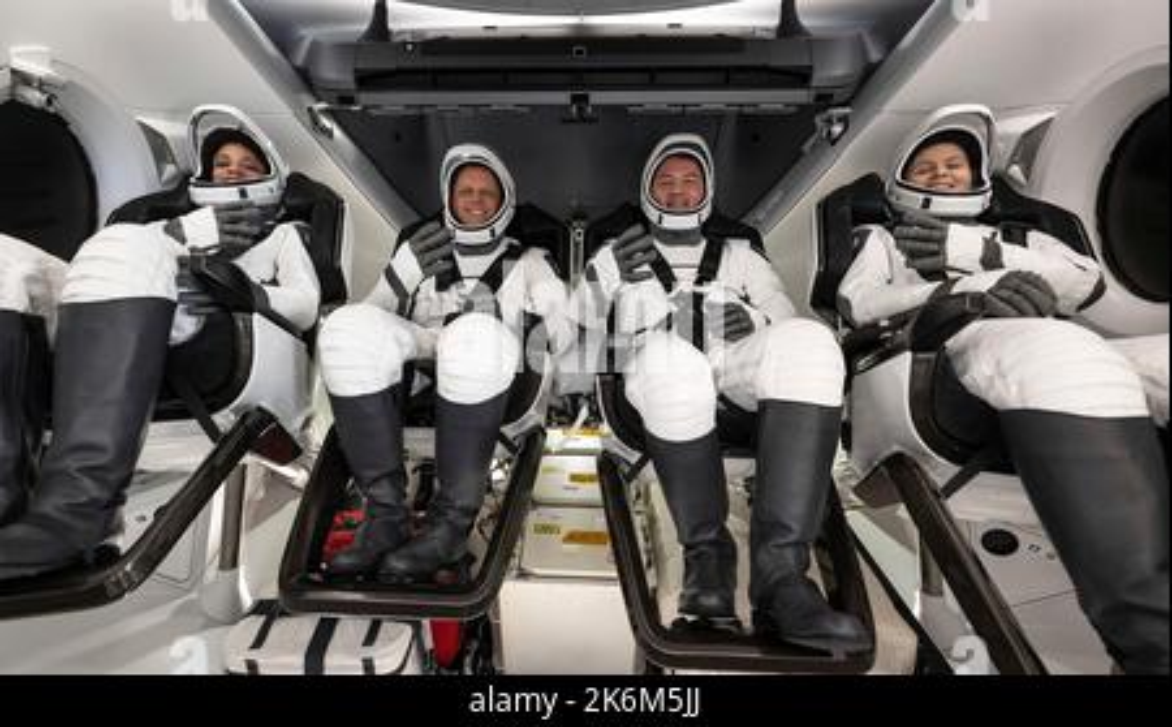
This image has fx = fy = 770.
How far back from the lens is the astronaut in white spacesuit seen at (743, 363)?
163 centimetres.

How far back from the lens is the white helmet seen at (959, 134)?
193 centimetres.

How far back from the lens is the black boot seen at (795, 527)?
145 centimetres.

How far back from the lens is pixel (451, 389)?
161 centimetres.

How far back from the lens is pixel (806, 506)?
146 centimetres.

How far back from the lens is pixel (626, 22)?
191 centimetres.

